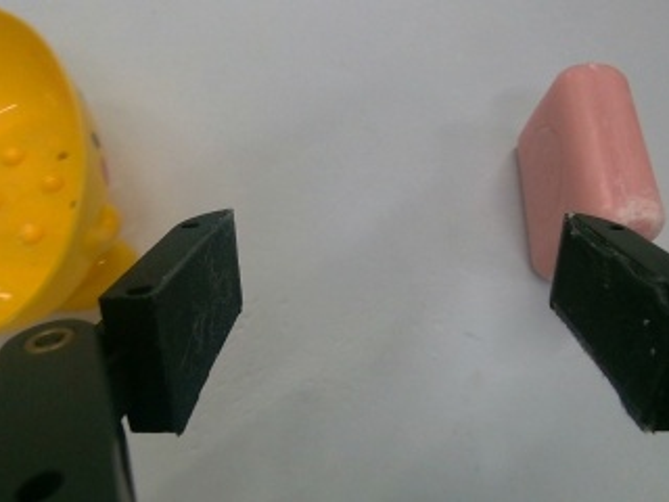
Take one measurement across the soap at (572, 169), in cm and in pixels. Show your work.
Actual size ≈ 5.3 cm
Opposite edges: (520, 184), (645, 149)
Size in pixels = sqrt((645 - 520)^2 + (184 - 149)^2) = 130 px
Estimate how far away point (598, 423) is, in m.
0.173
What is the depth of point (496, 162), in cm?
22.2
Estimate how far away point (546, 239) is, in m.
0.181
